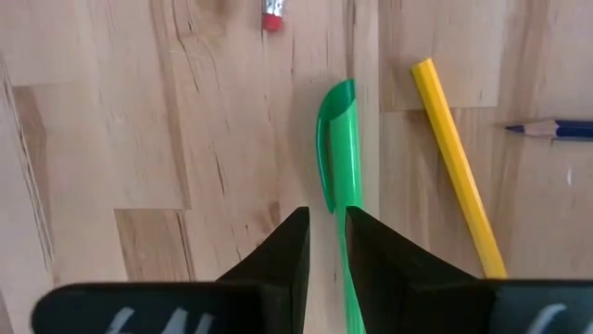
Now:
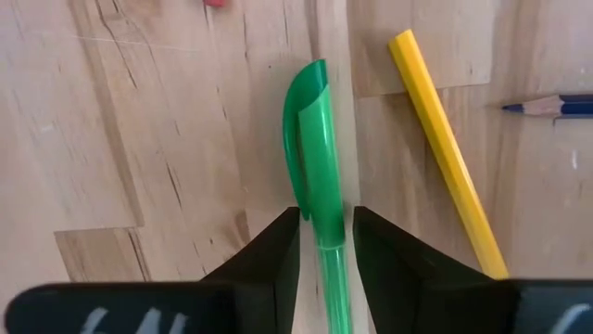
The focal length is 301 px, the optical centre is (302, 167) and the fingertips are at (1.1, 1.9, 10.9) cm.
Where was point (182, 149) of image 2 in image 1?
[230, 145]
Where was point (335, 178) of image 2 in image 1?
[357, 179]
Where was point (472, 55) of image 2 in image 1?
[482, 82]
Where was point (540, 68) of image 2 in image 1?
[540, 96]
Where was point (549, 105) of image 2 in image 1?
[546, 128]
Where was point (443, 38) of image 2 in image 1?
[458, 67]
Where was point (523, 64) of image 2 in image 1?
[526, 92]
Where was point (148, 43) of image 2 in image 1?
[213, 57]
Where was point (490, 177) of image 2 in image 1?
[494, 186]
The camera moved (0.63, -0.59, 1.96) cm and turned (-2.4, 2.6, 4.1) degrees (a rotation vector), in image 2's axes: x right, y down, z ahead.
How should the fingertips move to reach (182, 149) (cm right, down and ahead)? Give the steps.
In image 1: (230, 145)
Lens distortion: small
Corrected for the turn = (230, 145) rotated by (2.4, -2.6, -4.1) degrees = (213, 138)
Parallax in x = 213 - 182 = 31 px
Pixels from centre = 213 - 302 = -89 px
Depth = (focal length · move right - pixels from centre · move ahead) / parallax = (301 · 0.63 - (-89) · 1.96) / 31 = (189.63 - (-174.44)) / 31 = 364.07 / 31 = 11.7 cm
Right of the camera = (x - centre x) · depth / focal length = (182 - 302) · 11.7 / 301 = -4.7 cm
Down from the camera = (y - centre y) · depth / focal length = (149 - 167) · 11.7 / 301 = -0.7 cm
From the fingertips = (right, down, depth) - fingertips = (-4.7, -0.7, 11.7) - (1.1, 1.9, 10.9) = (-5.8, -2.6, 0.8) cm
Between the fingers? no
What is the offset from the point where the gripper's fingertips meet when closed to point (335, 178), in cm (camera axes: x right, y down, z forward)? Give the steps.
In image 1: (357, 179)
Lens distortion: small
Corrected for the turn = (357, 179) rotated by (2.4, -2.6, -4.1) degrees = (343, 163)
Parallax in y = 163 - 178 = -15 px
Pixels from centre = 163 - 167 = -4 px
Depth = (focal length · move down - pixels from centre · move ahead) / parallax = (301 · (-0.59) - (-4) · 1.96) / (-15) = (-177.59 - (-7.84)) / (-15) = -169.75 / (-15) = 11.3 cm
Right of the camera = (x - centre x) · depth / focal length = (335 - 302) · 11.3 / 301 = 1.2 cm
Down from the camera = (y - centre y) · depth / focal length = (178 - 167) · 11.3 / 301 = 0.4 cm
From the fingertips = (right, down, depth) - fingertips = (1.2, 0.4, 11.3) - (1.1, 1.9, 10.9) = (0.1, -1.5, 0.4) cm
Between the fingers? maybe
